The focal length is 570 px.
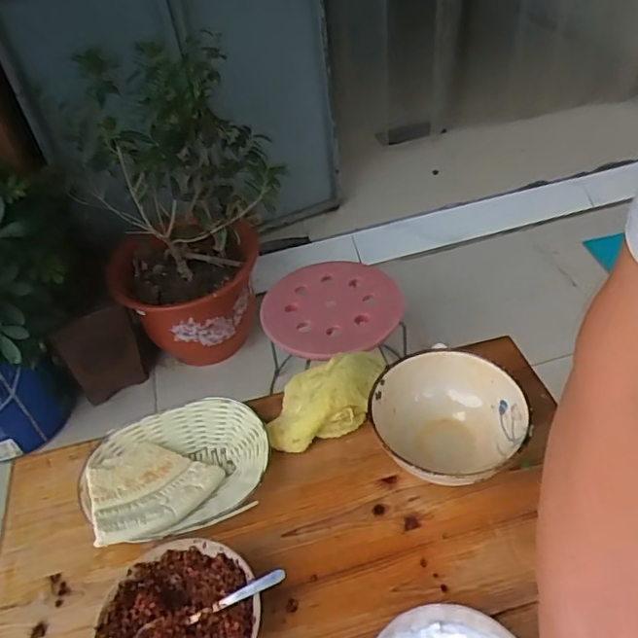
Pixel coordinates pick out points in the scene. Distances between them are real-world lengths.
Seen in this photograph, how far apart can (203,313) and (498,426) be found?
33.64 inches

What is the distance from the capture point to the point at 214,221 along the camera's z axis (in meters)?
1.396

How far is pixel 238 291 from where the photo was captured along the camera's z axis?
4.505 ft

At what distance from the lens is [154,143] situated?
1.047 metres

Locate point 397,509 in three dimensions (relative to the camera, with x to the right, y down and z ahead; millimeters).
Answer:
(85, 205, 618)

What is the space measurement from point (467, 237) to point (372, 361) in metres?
1.144

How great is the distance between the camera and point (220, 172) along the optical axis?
1.308 m

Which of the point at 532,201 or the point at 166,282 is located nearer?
the point at 166,282

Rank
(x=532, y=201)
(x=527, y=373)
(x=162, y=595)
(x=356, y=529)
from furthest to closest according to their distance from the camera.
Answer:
(x=532, y=201) → (x=527, y=373) → (x=356, y=529) → (x=162, y=595)

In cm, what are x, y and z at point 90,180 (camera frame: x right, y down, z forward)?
(-48.2, -29.3, 120.9)

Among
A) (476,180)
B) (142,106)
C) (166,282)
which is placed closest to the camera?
(142,106)

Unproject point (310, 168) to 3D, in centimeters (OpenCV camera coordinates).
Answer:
(-2.5, -45.4, 173.0)

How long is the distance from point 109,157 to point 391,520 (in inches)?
36.21

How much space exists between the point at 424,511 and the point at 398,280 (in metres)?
1.157

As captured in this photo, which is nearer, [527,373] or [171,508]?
[171,508]

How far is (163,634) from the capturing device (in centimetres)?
50.2

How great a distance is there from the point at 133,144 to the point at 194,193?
0.243m

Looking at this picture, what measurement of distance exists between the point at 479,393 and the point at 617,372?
0.381 m

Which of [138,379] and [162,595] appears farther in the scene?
[138,379]

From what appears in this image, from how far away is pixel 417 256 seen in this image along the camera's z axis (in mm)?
1759

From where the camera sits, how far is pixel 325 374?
700 mm

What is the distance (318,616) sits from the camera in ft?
1.784

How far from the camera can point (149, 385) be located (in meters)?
1.498
